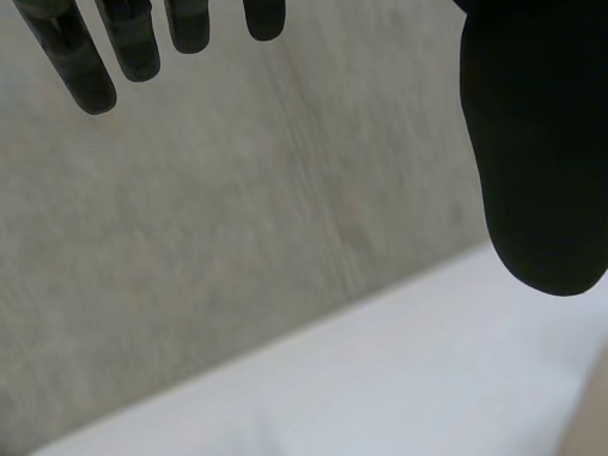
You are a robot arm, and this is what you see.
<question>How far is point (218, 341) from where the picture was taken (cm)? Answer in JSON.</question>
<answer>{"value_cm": 71.0}</answer>
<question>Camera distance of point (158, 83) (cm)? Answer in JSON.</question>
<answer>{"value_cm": 62.8}</answer>
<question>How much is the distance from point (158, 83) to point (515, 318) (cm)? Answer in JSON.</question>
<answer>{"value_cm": 54.8}</answer>
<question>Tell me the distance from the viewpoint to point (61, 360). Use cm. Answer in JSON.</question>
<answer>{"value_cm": 65.0}</answer>
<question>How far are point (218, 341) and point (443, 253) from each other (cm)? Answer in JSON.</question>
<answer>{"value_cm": 39.4}</answer>
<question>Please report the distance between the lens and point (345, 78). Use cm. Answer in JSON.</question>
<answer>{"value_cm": 70.1}</answer>
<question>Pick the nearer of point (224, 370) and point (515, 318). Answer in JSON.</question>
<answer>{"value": "point (515, 318)"}</answer>
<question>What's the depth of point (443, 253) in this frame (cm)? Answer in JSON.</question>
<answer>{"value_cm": 79.5}</answer>
